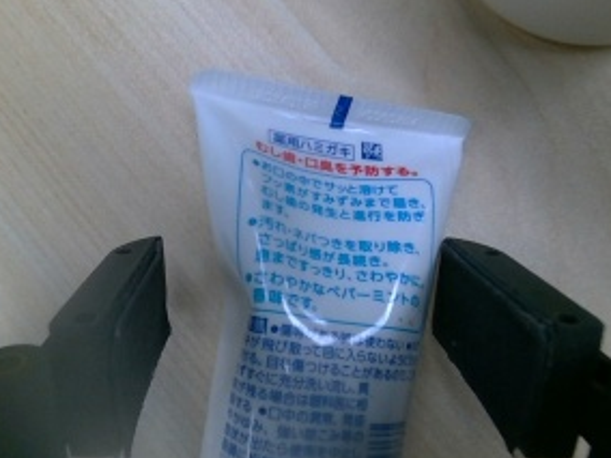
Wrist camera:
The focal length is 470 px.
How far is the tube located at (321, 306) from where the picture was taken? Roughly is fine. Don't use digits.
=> Nine centimetres.
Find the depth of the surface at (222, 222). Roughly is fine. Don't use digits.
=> Nine centimetres.
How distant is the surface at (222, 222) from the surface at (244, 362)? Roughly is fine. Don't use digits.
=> Three centimetres.
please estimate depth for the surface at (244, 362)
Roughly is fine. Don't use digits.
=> Eight centimetres.
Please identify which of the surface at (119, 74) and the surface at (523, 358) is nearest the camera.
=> The surface at (523, 358).
